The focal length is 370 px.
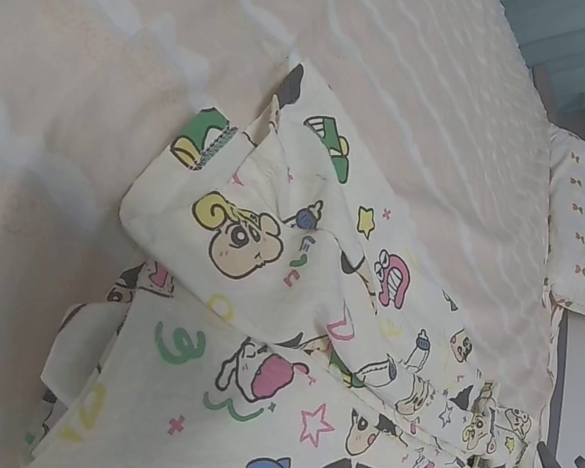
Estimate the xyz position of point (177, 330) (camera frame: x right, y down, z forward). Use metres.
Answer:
(-0.042, 0.034, 0.127)

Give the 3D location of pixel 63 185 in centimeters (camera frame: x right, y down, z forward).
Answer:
(-8.6, -2.0, 12.9)

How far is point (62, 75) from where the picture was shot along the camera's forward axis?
133mm

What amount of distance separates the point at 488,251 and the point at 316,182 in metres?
0.35

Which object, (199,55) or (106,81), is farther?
(199,55)

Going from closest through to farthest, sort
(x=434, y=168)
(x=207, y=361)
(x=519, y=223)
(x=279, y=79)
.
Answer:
(x=207, y=361) → (x=279, y=79) → (x=434, y=168) → (x=519, y=223)

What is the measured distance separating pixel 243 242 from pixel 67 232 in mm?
76

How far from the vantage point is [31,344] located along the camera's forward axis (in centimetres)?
11.1

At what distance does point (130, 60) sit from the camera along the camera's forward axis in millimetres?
152

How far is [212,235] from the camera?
163 millimetres

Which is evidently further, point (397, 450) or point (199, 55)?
point (397, 450)

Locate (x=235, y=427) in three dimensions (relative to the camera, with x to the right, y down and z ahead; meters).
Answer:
(-0.026, 0.081, 0.143)

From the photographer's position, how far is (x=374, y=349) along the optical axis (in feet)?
0.63

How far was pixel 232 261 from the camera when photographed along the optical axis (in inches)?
6.58

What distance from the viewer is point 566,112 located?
135.8cm

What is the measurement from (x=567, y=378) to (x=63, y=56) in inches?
47.94

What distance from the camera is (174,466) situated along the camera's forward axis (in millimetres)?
119

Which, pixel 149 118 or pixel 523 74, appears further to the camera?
pixel 523 74

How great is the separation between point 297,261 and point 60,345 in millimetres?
107

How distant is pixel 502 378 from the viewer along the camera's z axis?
442mm

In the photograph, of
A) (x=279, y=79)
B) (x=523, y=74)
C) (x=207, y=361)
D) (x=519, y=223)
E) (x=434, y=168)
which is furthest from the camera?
(x=523, y=74)

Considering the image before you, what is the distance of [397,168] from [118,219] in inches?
8.82

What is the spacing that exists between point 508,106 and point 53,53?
784 millimetres
